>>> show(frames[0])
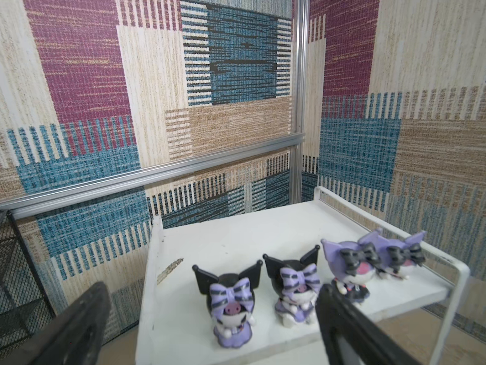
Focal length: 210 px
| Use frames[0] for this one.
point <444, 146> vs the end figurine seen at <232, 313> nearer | The end figurine seen at <232, 313> |
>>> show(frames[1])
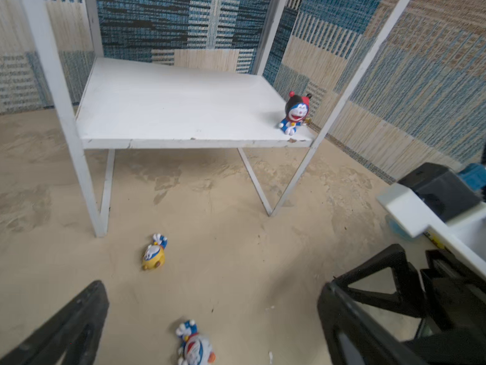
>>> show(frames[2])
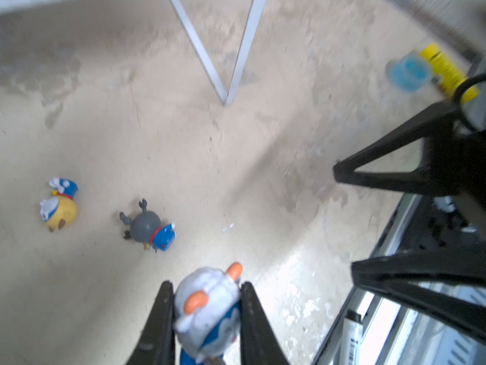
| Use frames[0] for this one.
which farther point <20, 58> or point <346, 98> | Point <346, 98> |
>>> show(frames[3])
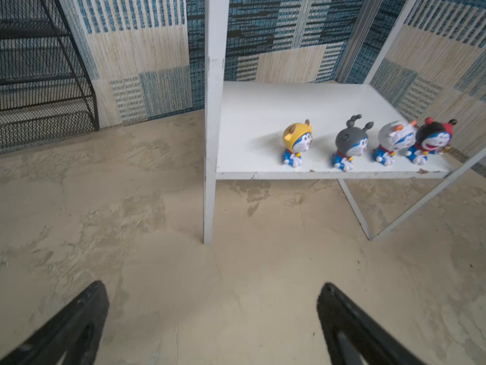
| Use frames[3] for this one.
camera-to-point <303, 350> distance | 28.2 cm |
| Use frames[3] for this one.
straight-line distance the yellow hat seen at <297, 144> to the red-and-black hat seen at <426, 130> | 15.1 cm |
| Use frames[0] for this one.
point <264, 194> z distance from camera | 79.8 cm |
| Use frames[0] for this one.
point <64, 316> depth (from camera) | 6.5 cm |
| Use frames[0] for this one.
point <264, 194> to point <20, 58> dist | 70.6 cm |
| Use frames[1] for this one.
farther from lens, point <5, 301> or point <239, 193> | Point <239, 193> |
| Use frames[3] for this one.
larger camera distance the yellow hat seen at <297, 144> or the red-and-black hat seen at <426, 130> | The red-and-black hat |
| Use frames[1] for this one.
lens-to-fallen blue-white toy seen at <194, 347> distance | 22.0 cm |
